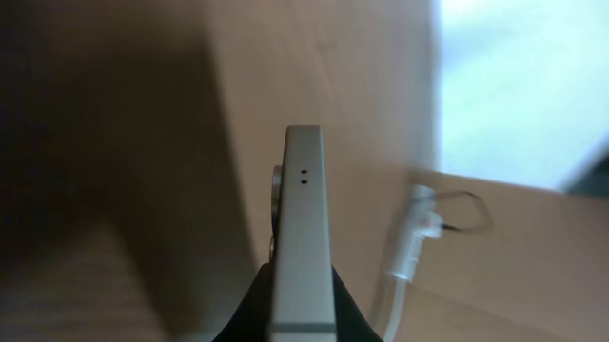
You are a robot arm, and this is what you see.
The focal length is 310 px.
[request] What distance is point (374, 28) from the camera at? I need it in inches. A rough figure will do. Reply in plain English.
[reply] Estimated at 11 in.
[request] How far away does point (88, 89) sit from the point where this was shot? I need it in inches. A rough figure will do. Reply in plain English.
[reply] Roughly 3 in from the viewpoint.
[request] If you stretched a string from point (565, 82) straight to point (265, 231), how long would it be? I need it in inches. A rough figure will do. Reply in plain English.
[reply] Somewhere around 26 in.
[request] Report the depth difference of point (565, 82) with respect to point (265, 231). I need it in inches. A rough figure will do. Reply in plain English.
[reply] About 15 in further away.
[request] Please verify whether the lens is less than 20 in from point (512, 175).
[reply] No.
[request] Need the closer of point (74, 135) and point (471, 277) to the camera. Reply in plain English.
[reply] Point (74, 135) is in front.
